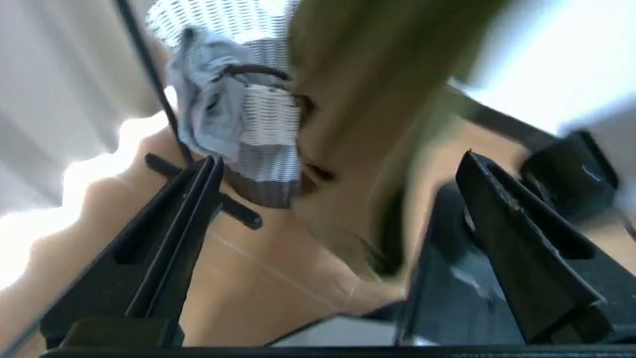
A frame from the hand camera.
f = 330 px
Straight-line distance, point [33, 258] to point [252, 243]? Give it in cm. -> 47.2
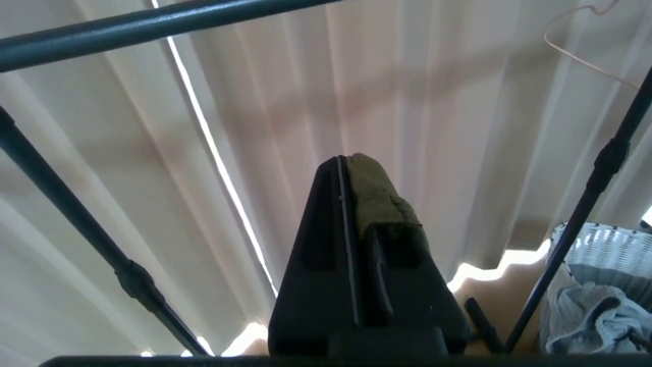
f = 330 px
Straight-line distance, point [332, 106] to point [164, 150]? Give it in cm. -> 32.1
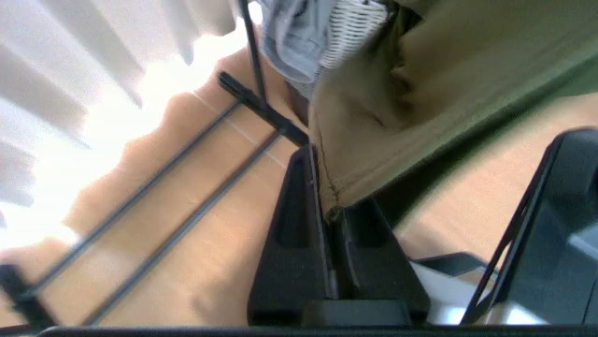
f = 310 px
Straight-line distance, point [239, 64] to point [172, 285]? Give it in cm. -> 58.4
